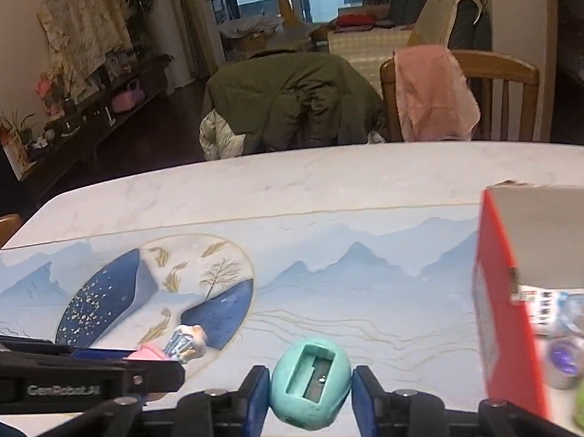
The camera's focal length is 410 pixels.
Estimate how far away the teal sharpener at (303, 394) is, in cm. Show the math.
Actual size ≈ 3.1 cm
Opposite edges: (289, 424), (330, 341)
Apparent size = √((330 - 289)² + (424 - 341)²) = 93 px
Distance = focal length × actual size / apparent size = 410 × 3.1 / 93 = 13.7 cm
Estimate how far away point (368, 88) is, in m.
1.118
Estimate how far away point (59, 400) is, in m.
0.135
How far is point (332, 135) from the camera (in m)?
1.236
